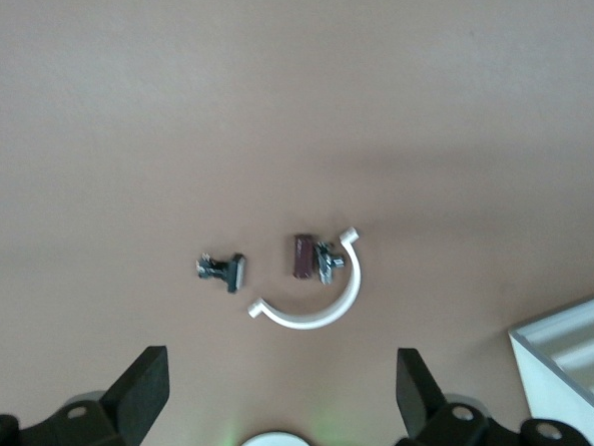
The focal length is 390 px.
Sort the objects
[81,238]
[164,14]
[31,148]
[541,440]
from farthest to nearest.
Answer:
1. [81,238]
2. [31,148]
3. [164,14]
4. [541,440]

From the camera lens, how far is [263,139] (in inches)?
20.64

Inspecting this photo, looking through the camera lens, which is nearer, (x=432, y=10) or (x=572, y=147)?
(x=432, y=10)

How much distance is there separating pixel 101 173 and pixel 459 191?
501mm

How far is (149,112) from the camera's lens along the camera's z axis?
0.506 meters

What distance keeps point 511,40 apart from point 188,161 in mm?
463

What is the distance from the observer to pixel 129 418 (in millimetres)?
120

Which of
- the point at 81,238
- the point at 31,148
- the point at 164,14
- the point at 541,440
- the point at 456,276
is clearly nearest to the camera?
the point at 541,440

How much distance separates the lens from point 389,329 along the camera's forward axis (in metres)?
0.618

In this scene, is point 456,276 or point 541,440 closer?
point 541,440

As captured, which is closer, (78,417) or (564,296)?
(78,417)

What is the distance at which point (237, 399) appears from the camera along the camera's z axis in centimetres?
63.7

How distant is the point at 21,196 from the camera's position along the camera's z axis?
1.722ft

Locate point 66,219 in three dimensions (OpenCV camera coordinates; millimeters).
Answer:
(-316, -4, 537)

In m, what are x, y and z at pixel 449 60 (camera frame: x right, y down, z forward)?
(0.204, -0.217, 0.511)

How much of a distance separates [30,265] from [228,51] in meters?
0.404

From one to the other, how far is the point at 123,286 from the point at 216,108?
28.9 centimetres

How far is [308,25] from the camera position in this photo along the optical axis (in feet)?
1.602

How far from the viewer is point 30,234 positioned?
540 mm

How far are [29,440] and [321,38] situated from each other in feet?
1.637

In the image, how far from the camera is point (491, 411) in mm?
680

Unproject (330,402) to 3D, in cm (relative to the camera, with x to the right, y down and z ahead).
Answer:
(5.6, 30.2, 65.0)

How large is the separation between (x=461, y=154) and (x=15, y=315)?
0.686m
